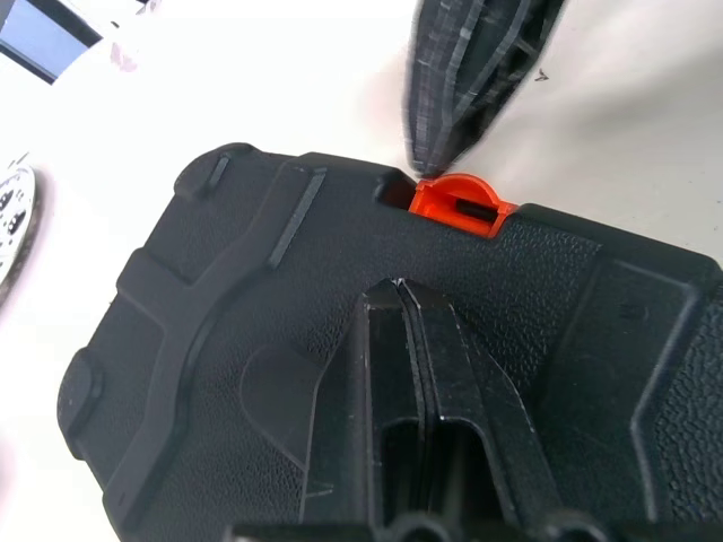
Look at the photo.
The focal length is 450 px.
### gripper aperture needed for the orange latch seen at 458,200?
1.4cm

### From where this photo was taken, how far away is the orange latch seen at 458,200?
12.2cm

